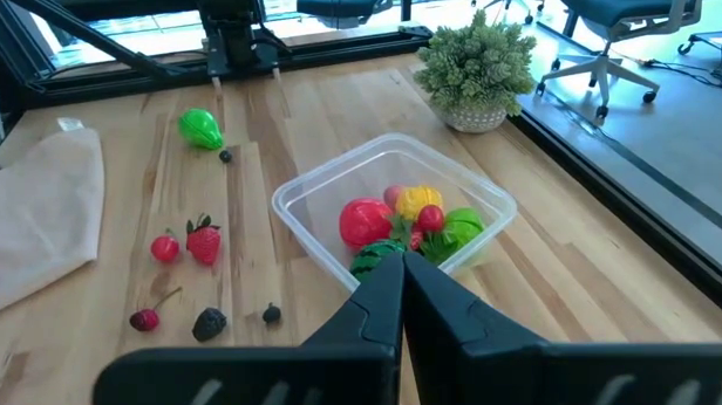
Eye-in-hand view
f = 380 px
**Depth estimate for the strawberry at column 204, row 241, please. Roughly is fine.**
15 inches.

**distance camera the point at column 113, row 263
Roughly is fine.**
15 inches.

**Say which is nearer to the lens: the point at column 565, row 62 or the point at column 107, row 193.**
The point at column 107, row 193.

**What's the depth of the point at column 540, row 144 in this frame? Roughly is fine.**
20 inches.

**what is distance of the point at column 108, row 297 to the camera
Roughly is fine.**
14 inches.

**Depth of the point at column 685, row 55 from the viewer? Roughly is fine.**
117 inches.

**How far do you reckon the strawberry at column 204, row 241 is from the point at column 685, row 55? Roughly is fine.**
156 inches.

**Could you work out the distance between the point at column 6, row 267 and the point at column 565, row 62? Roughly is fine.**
135 inches.

